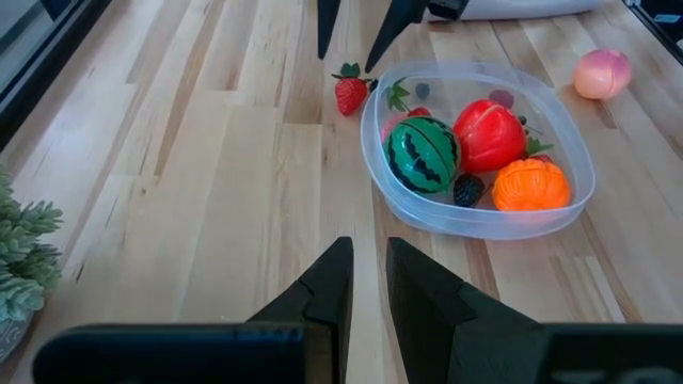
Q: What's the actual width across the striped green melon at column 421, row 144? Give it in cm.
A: 5.6 cm
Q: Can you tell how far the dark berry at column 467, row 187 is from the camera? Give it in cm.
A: 26.6 cm
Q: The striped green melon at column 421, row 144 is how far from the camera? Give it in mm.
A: 241 mm
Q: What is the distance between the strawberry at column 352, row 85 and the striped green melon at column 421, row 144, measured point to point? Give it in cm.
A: 12.3 cm
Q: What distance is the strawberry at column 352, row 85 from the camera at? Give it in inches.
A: 13.0 in
